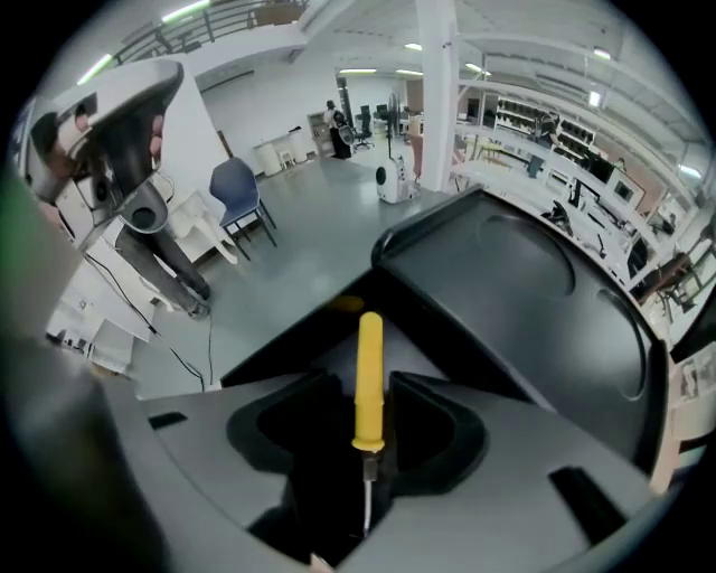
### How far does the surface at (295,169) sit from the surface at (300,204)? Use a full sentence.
Going straight from the surface at (300,204) to the surface at (295,169) covers 2.07 m.

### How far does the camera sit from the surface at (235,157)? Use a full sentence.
The surface at (235,157) has a depth from the camera of 1.15 m.

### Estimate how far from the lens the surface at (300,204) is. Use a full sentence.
The picture puts the surface at (300,204) at a depth of 2.01 m.

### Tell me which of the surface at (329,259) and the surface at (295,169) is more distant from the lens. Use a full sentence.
For the surface at (329,259) versus the surface at (295,169), the deeper object is the surface at (295,169).

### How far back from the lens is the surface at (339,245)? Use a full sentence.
From the viewpoint of this photo, the surface at (339,245) is 1.39 m away.

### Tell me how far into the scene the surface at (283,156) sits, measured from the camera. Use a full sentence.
Along the camera's viewing axis, the surface at (283,156) is 3.28 m out.

